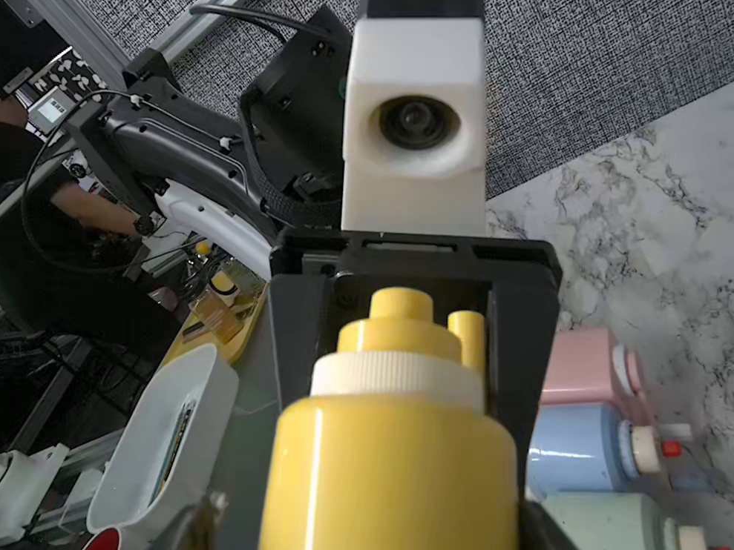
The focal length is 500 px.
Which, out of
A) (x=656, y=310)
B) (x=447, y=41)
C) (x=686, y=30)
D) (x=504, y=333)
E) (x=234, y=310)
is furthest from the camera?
(x=234, y=310)

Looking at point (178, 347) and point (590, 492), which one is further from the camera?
point (178, 347)

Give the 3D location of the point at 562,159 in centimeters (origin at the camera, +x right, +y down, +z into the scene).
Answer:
(27.8, -15.5, 70.7)

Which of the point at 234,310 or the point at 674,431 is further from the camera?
the point at 234,310

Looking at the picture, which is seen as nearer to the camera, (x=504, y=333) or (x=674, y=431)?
(x=504, y=333)

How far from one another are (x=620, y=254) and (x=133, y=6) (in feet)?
2.116

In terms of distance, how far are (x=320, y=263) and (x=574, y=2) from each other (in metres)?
0.569

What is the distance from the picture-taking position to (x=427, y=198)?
12.6 centimetres

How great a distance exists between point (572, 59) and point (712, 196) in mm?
244

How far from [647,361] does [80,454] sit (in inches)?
35.83

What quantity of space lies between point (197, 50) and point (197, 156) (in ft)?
1.270

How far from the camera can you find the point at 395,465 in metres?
0.075

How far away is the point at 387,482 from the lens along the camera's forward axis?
2.91 inches

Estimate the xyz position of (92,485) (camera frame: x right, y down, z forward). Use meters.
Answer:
(-0.460, 0.327, 0.841)

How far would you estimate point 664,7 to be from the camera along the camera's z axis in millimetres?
574

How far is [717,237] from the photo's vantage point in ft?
1.463

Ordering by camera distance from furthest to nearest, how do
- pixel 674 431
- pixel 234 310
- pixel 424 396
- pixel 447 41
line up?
pixel 234 310
pixel 674 431
pixel 447 41
pixel 424 396

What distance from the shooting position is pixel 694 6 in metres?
0.570

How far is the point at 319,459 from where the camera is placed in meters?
0.077

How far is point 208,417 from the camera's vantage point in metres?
0.685

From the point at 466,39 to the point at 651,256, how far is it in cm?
44.3

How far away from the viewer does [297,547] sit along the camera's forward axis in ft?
0.241

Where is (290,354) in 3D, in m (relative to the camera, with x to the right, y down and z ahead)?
(-0.024, 0.023, 0.156)
